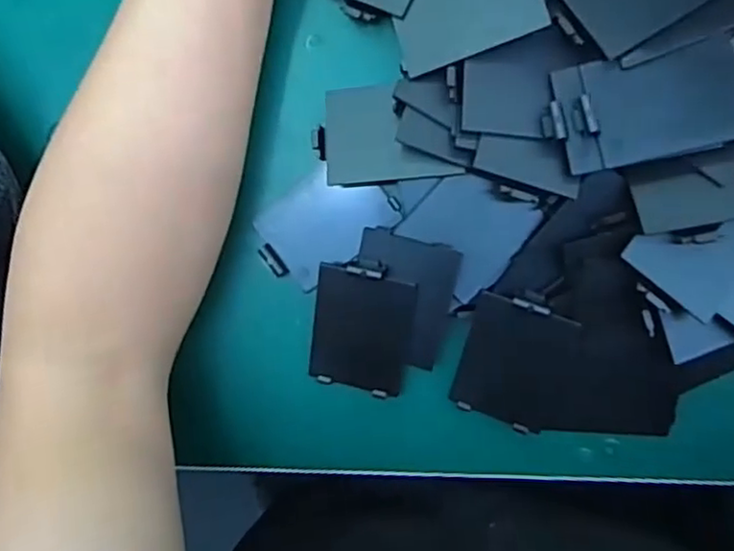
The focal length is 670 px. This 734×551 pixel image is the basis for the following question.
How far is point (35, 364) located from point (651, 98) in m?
0.267

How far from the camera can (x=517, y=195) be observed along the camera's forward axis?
0.905ft

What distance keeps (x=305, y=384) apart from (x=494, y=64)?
170 millimetres

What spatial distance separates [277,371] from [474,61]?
16.7 cm

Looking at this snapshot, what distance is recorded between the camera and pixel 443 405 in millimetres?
321

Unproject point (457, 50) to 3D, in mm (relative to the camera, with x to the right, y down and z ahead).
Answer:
(38, -94, 278)

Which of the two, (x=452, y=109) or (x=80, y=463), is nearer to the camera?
(x=80, y=463)

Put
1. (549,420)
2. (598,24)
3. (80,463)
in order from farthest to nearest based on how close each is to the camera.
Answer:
(549,420), (598,24), (80,463)

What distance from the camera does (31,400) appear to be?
25.6 centimetres

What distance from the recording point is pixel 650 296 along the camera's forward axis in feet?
0.906

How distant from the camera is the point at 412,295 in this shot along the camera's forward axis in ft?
0.978

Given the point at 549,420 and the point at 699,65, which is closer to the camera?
the point at 699,65

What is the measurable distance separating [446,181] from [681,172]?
0.098 metres

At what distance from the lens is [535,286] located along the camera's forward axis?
11.60 inches

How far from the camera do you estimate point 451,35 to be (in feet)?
0.916

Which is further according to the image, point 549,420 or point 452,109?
point 549,420

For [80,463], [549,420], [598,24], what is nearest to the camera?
[80,463]

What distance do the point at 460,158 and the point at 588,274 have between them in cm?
7.4

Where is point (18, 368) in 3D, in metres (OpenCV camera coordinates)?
(-0.138, 0.037, 0.263)

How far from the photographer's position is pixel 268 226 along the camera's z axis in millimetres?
318

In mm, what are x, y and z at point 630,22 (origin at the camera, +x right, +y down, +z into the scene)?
(108, -103, 273)

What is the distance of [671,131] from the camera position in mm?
269

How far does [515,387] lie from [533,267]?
0.192ft
